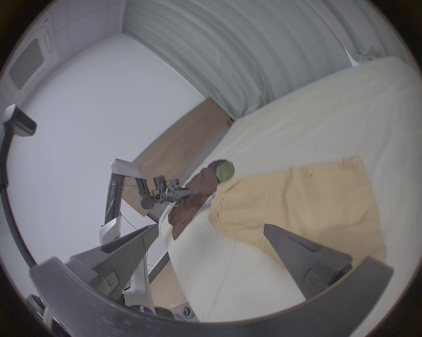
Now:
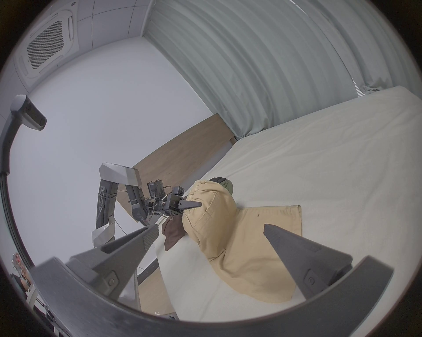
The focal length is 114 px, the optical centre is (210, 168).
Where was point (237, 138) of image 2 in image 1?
[233, 120]
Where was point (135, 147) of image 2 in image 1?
[131, 143]
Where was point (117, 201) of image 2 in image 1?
[123, 196]
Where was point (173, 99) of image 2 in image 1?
[163, 89]
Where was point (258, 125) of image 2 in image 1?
[253, 103]
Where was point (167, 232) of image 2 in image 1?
[174, 220]
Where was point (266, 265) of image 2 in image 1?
hidden
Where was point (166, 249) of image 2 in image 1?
[174, 238]
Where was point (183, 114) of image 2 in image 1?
[175, 103]
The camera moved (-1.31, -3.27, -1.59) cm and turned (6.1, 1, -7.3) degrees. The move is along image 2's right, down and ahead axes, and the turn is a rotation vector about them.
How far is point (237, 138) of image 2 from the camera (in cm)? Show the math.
In image 1: (233, 120)
Lens distortion: small
Without the rotation = (233, 120) rotated by (-6.1, -1, 7.3) degrees = (235, 137)
Disparity in x = 235 - 237 = -2 px, too small to triangulate
Depth ≈ 149.9 cm
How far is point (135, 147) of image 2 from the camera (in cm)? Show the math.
In image 1: (131, 143)
Lens distortion: too large to triangulate
Depth ≈ 95.3 cm
